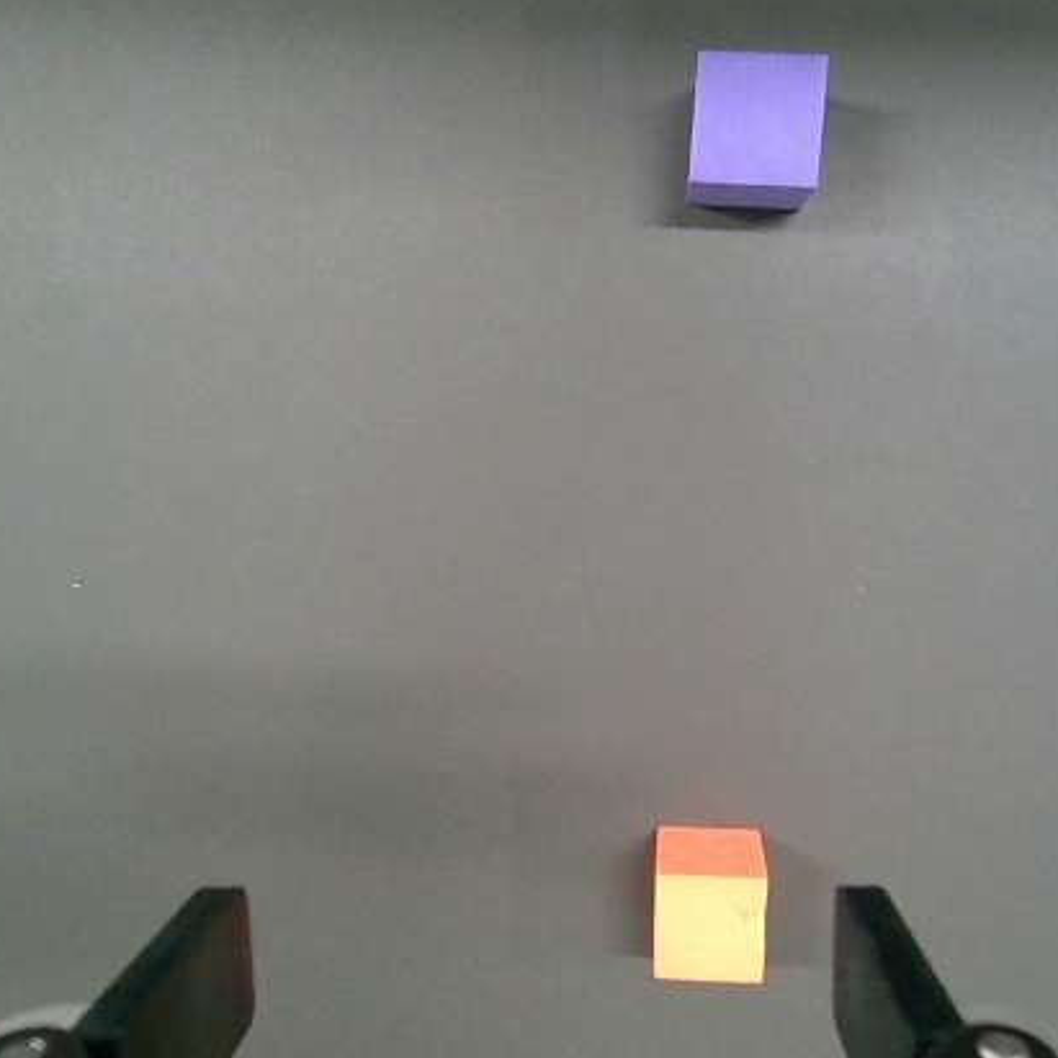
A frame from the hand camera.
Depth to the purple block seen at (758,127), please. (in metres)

It's 0.472 metres away.

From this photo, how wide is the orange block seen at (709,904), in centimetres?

I'd say 6.3 centimetres.

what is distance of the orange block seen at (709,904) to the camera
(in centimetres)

54.2 centimetres, roughly.

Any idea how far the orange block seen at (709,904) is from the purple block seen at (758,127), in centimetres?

Just about 40.0 centimetres.

